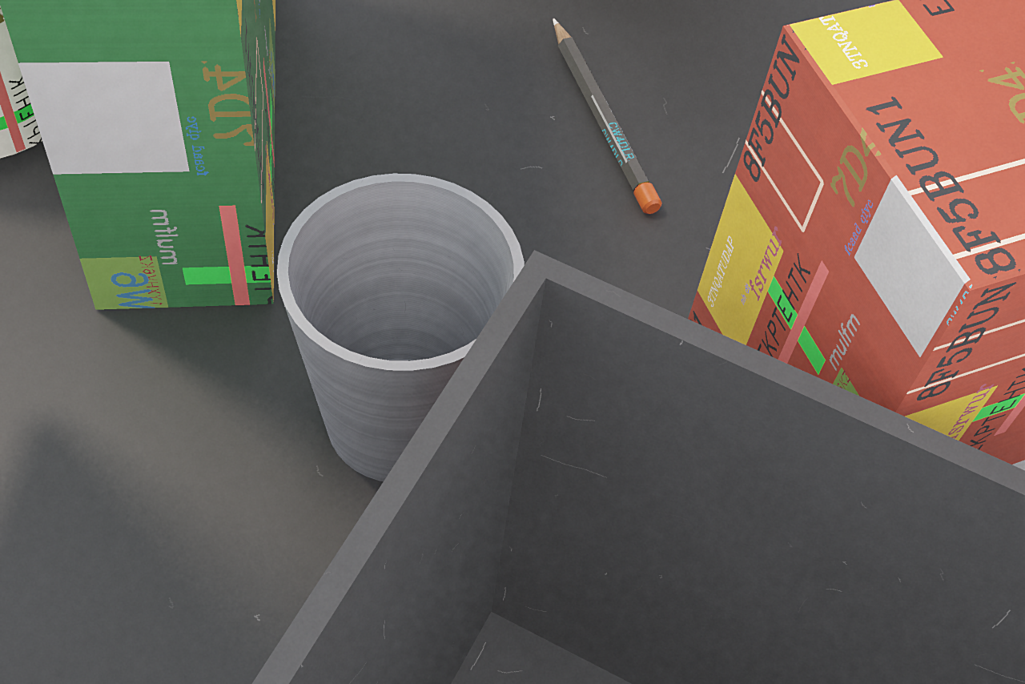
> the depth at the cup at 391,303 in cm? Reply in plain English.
About 42.4 centimetres.
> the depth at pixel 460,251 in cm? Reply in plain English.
About 40.0 centimetres.
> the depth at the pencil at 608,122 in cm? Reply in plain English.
About 50.9 centimetres.
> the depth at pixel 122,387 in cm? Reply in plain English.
About 43.5 centimetres.
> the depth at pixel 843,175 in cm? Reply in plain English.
About 25.4 centimetres.
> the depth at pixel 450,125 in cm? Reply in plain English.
About 51.1 centimetres.
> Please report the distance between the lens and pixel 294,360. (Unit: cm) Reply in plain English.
44.6 centimetres.
